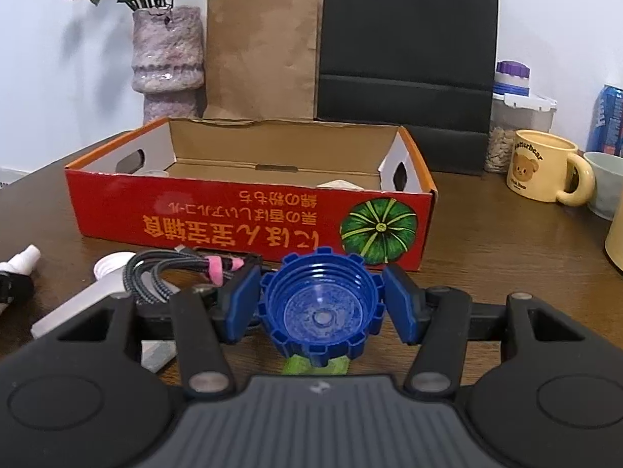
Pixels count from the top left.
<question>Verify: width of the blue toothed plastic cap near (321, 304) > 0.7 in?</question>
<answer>Yes.</answer>
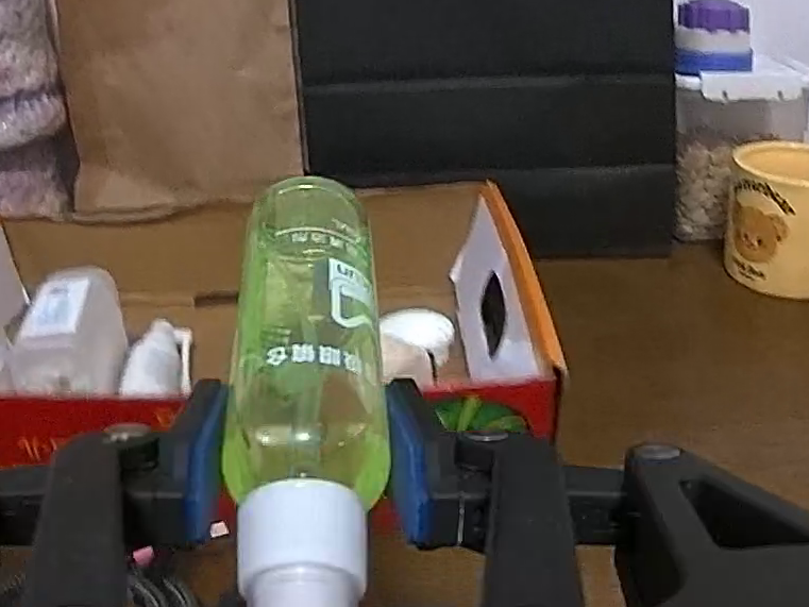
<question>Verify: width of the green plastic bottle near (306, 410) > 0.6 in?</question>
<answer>Yes.</answer>
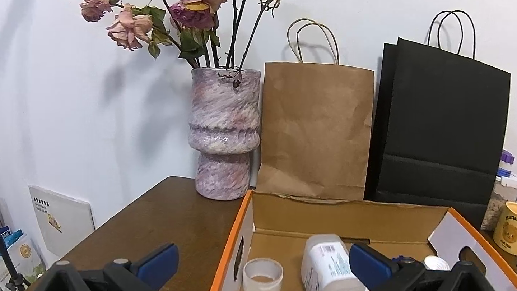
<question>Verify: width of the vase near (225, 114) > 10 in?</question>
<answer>No.</answer>
